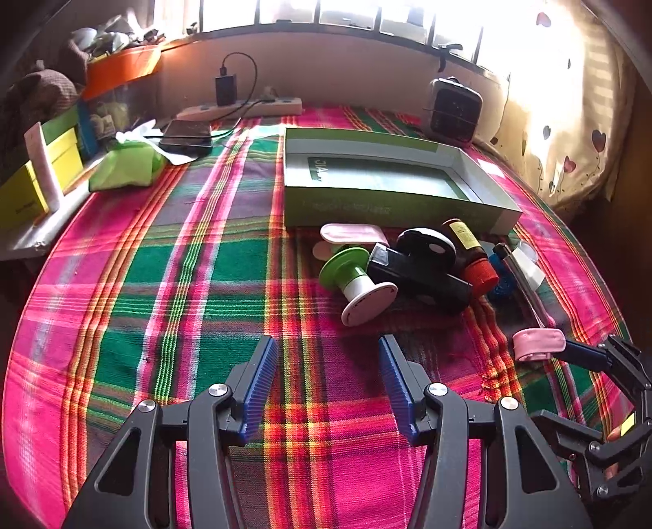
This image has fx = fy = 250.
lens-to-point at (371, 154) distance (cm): 29
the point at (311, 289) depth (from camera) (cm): 16
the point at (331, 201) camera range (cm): 18
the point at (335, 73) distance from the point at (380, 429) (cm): 65
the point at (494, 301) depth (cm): 16
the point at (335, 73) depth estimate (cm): 45
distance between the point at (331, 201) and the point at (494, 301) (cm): 15
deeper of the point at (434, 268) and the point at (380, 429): point at (434, 268)
